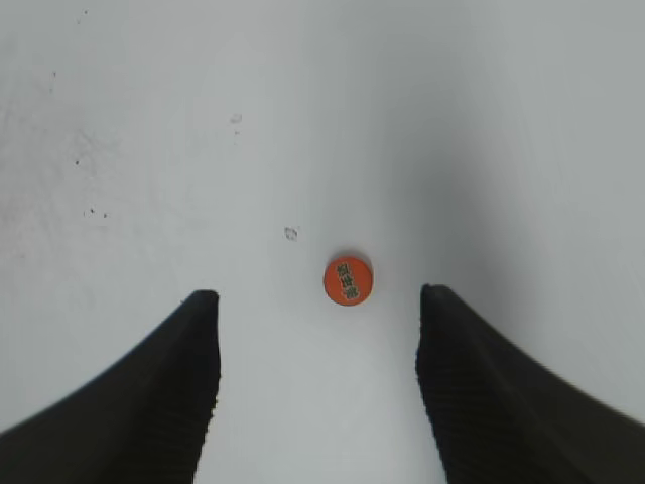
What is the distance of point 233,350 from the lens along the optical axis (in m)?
0.29

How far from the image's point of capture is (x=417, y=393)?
0.28 meters

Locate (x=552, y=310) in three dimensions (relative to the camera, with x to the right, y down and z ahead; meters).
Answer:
(0.125, 0.048, 0.274)

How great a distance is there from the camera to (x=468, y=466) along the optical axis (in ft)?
0.29

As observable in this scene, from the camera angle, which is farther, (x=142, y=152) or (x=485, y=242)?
(x=142, y=152)

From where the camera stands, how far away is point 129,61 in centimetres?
32.3

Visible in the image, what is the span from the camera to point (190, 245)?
304 millimetres

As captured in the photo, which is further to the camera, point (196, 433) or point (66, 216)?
point (66, 216)

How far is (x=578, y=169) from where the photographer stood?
0.28 meters

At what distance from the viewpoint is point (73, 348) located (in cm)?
30.7

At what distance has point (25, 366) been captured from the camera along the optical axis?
1.018ft

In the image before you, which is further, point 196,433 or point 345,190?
point 345,190

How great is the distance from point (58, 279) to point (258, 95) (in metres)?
0.17

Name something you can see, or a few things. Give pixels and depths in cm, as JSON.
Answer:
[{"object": "cap", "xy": [348, 279], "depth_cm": 27.5}]

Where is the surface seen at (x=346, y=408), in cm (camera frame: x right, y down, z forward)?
(1.2, 10.6, 28.3)

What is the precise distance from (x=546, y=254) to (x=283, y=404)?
0.564 ft

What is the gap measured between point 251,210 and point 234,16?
0.410 feet

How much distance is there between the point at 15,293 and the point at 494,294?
0.29 metres
